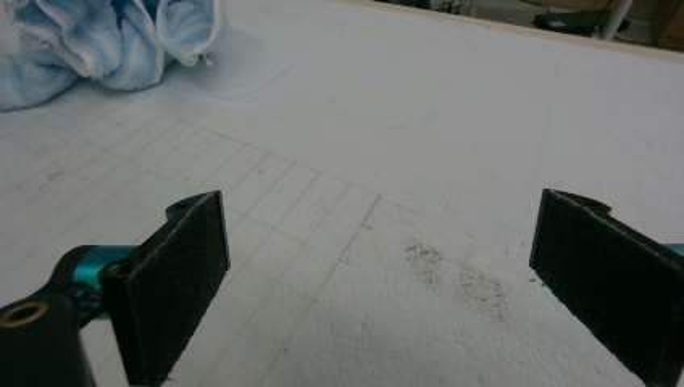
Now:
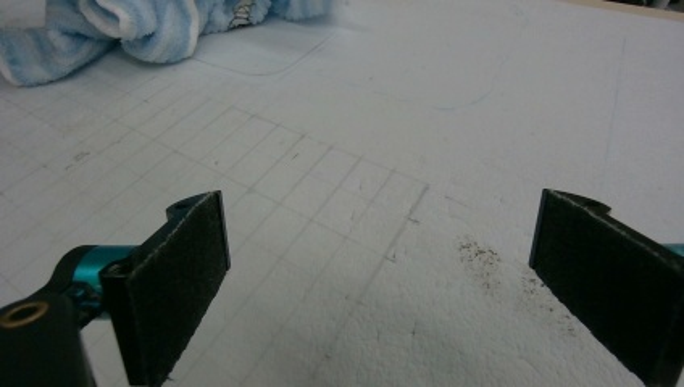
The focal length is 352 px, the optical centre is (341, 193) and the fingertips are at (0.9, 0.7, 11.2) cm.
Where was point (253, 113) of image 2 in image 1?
[222, 133]
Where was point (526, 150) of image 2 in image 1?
[469, 163]
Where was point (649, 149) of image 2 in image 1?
[574, 159]
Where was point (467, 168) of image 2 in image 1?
[415, 179]
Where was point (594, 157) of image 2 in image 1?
[527, 167]
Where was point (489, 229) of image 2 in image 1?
[433, 232]
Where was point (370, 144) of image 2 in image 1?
[329, 159]
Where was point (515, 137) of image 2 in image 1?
[459, 151]
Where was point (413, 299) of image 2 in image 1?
[364, 295]
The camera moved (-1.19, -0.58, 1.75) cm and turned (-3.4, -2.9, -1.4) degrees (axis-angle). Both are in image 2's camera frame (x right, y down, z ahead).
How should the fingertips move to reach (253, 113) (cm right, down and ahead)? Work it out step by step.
Match in image 1: (222, 133)
Lens distortion: small
Corrected for the turn = (222, 133) rotated by (3.4, 2.9, 1.4) degrees = (242, 110)
Parallax in x = 242 - 253 = -11 px
Pixels from centre = 242 - 341 = -99 px
Depth = (focal length * move right - pixels from centre * move ahead) / parallax = (352 * (-1.19) - (-99) * 1.75) / (-11) = (-418.88 - (-173.25)) / (-11) = -245.63 / (-11) = 22.3 cm
Right of the camera = (x - centre x) * depth / focal length = (253 - 341) * 22.3 / 352 = -5.6 cm
Down from the camera = (y - centre y) * depth / focal length = (113 - 193) * 22.3 / 352 = -5.1 cm
Offset = (right, down, depth) - fingertips = (-5.6, -5.1, 22.3) - (0.9, 0.7, 11.2) = (-6.5, -5.8, 11.1) cm
Between the fingers? no
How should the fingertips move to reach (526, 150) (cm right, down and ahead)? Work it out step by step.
Match in image 1: (469, 163)
Lens distortion: small
Corrected for the turn = (469, 163) rotated by (3.4, 2.9, 1.4) degrees = (491, 144)
Parallax in x = 491 - 526 = -35 px
Pixels from centre = 491 - 341 = 150 px
Depth = (focal length * move right - pixels from centre * move ahead) / parallax = (352 * (-1.19) - 150 * 1.75) / (-35) = (-418.88 - 262.5) / (-35) = -681.38 / (-35) = 19.5 cm
Right of the camera = (x - centre x) * depth / focal length = (526 - 341) * 19.5 / 352 = 10.2 cm
Down from the camera = (y - centre y) * depth / focal length = (150 - 193) * 19.5 / 352 = -2.4 cm
Offset = (right, down, depth) - fingertips = (10.2, -2.4, 19.5) - (0.9, 0.7, 11.2) = (9.3, -3.1, 8.3) cm
Between the fingers? no
